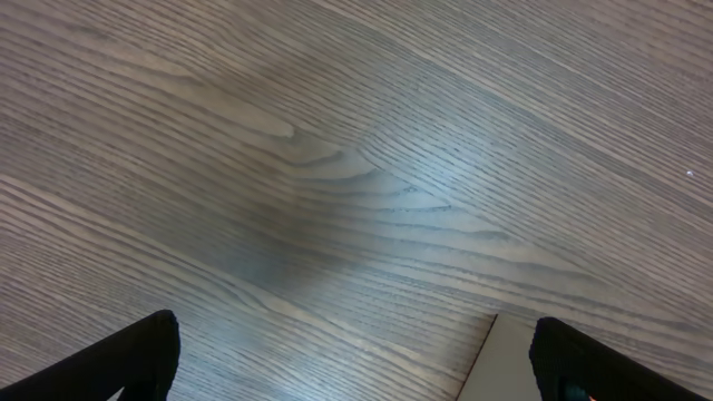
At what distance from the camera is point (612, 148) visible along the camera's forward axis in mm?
286

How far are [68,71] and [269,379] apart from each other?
27.3 centimetres

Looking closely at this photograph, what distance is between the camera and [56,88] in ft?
0.84

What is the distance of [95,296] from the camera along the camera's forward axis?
27.2 centimetres

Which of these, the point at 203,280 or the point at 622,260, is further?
the point at 622,260

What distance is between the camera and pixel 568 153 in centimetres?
28.4

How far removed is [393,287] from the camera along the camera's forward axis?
286mm

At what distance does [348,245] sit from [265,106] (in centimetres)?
12.1

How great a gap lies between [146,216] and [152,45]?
125 mm

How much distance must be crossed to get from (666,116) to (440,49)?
191 mm

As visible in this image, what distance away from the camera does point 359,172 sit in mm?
275

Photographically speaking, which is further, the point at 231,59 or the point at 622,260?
the point at 622,260

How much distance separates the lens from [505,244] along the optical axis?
288 mm

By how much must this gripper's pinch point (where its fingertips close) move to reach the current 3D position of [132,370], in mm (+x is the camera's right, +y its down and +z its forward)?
(-47, 2, -20)

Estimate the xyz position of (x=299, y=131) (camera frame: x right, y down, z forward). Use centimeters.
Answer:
(-4.4, -5.2, 27.0)

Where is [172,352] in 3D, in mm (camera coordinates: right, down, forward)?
(-48, 38, 92)

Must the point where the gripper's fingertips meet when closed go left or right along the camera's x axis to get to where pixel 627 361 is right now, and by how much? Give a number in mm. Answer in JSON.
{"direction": "right", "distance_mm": 53}

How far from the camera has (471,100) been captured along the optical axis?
275 millimetres

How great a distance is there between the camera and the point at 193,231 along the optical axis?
0.27 meters

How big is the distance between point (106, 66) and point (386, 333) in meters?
0.29

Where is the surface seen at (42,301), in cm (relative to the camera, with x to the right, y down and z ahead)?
(-23.8, 7.5, 27.0)

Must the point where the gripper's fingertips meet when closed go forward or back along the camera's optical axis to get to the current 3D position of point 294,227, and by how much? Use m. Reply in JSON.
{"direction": "forward", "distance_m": 0.181}

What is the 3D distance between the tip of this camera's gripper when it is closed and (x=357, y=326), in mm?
203

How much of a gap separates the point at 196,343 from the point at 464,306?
214mm
